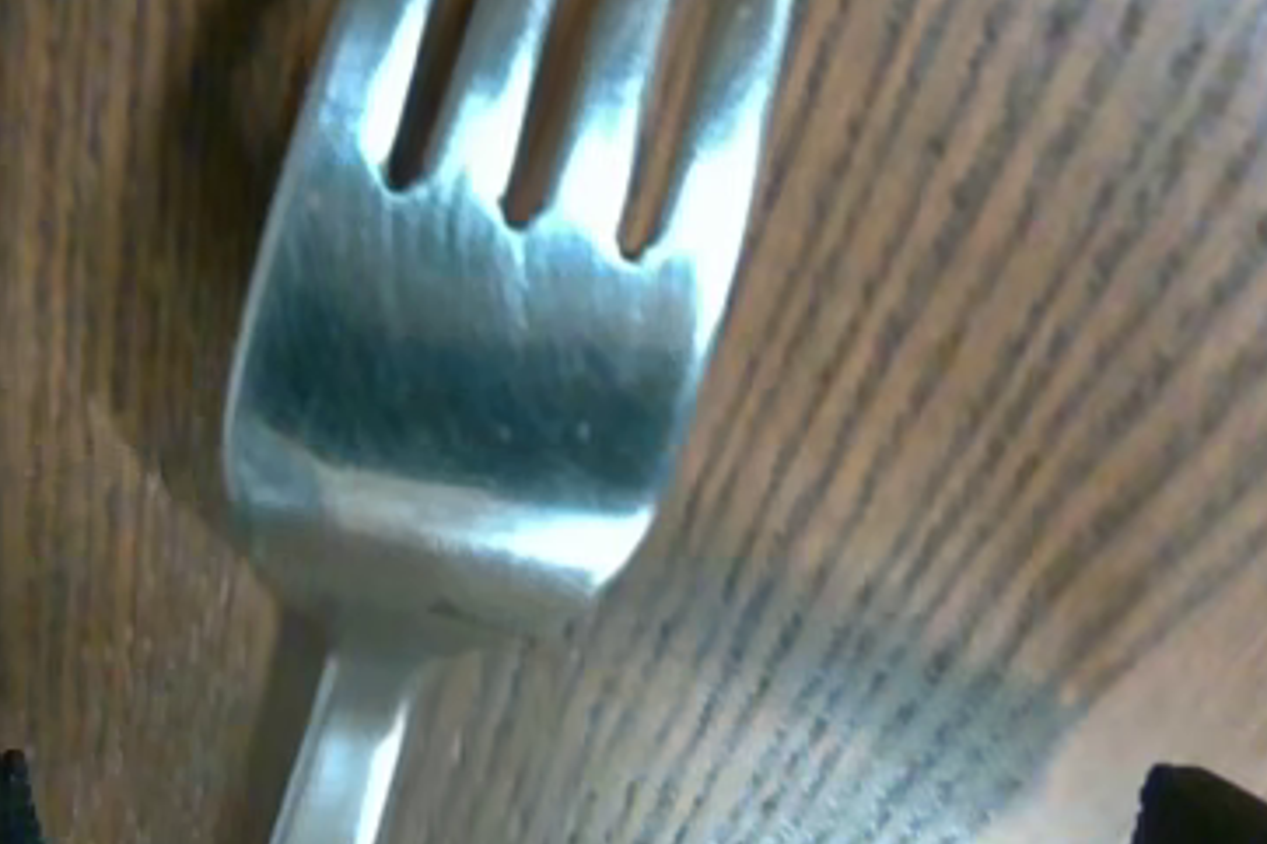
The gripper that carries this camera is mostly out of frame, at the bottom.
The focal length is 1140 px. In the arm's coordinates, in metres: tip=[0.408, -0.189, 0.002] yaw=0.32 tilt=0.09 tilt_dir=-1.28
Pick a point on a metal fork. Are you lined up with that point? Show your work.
Metal fork: pixel (470, 355)
Where the gripper would land: (573, 736)
Error right in the image: about -0.007 m
Error up in the image: about 0.042 m
Image right, in the arm's axes = (cos(yaw), sin(yaw)) = (cos(0.32), sin(0.32)) = (0.949, 0.315)
Image up, in the arm's axes = (-sin(yaw), cos(yaw)) = (-0.315, 0.949)
Move = error right * image right + error up * image up = -0.007 * (0.949, 0.315) + 0.042 * (-0.315, 0.949) = (-0.020, 0.038) m
Target = tip + move = (0.408, -0.189) + (-0.020, 0.038) = (0.388, -0.151) m
Distance to move = sqrt((-0.020)^2 + 0.038^2) = 0.043 m
Lined up (within 0.02 m)? 0.043 >= 0.02, so no
